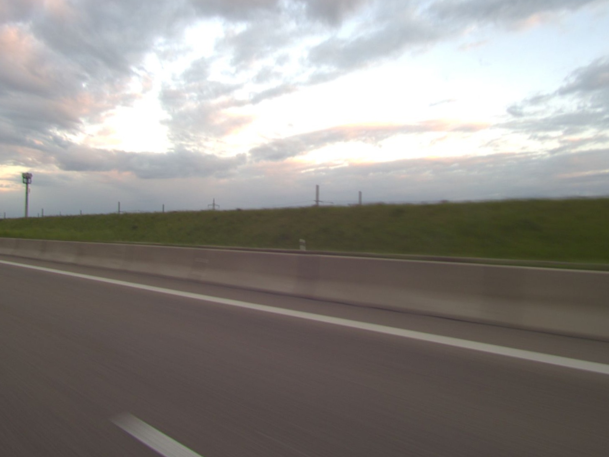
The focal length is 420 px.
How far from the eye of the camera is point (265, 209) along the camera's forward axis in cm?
4622

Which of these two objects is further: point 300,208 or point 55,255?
point 300,208

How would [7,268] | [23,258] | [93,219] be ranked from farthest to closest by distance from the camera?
[93,219] → [23,258] → [7,268]

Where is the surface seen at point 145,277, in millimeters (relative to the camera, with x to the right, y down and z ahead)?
(-4420, 1311, 11433)

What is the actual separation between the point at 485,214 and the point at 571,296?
25699mm

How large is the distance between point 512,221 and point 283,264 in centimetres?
2383

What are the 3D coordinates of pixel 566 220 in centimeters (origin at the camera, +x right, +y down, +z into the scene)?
(1580, -52, 2626)

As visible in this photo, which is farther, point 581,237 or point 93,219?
point 93,219

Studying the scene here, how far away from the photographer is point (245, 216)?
4582 centimetres

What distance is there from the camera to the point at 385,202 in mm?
37325

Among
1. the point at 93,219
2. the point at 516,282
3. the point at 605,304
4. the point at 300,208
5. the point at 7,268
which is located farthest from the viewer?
the point at 93,219

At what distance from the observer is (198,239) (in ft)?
147

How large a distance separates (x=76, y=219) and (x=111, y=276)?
7315 cm

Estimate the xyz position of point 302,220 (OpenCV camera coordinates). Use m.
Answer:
(-0.21, -0.69, 39.56)

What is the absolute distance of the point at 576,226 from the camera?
25363mm

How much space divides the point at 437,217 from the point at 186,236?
27820 millimetres

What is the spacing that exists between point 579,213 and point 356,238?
1434 cm

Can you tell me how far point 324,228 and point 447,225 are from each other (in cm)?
1038

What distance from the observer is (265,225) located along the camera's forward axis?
42063 mm

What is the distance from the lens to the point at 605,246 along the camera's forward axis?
23.3 meters

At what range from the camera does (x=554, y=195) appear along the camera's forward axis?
1163 inches

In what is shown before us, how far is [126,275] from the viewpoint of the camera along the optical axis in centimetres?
1171

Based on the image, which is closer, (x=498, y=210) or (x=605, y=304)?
(x=605, y=304)
